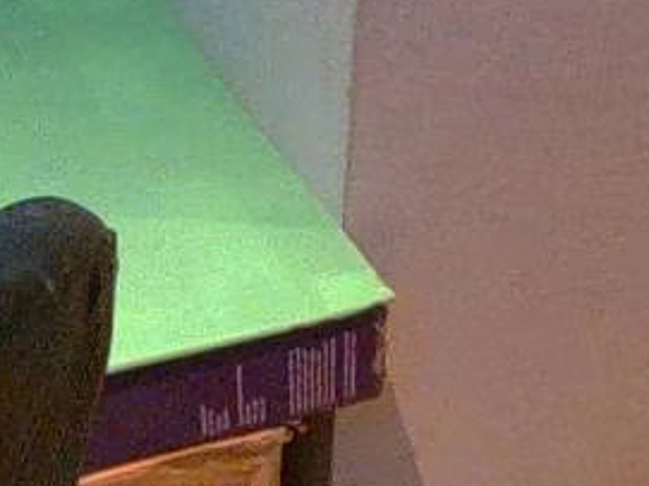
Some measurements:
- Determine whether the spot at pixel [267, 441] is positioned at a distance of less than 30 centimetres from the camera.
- No
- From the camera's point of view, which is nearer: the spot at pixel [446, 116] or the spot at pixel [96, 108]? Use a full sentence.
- Depth-wise, of the spot at pixel [446, 116] and the spot at pixel [96, 108], the nearer is the spot at pixel [446, 116].
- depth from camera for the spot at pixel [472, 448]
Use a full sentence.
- The spot at pixel [472, 448] appears at a camera distance of 53.8 centimetres.
